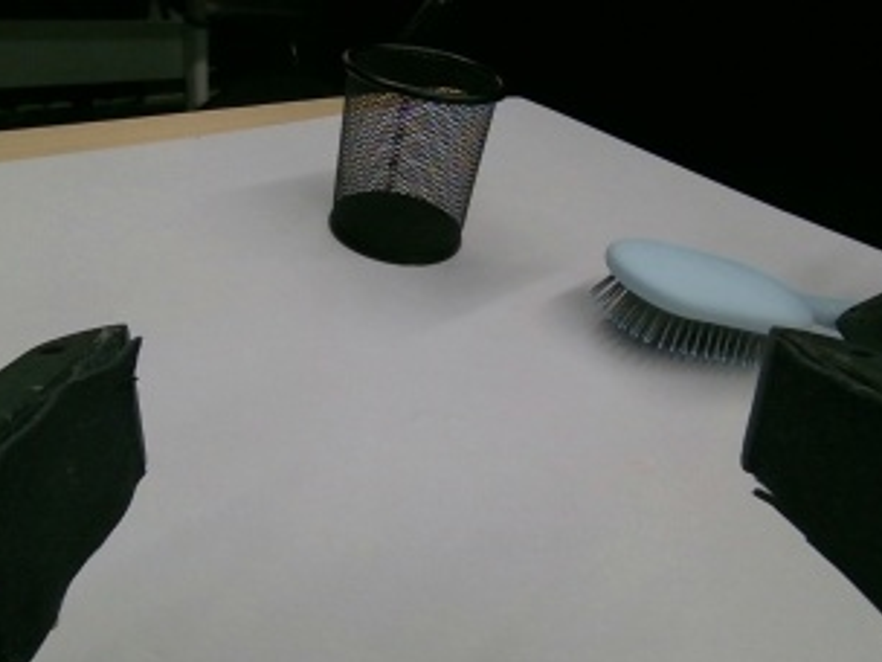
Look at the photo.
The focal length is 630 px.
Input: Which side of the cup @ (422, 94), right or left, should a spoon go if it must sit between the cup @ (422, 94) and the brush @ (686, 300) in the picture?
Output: right
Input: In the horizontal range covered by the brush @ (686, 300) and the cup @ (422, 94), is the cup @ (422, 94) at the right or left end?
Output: left
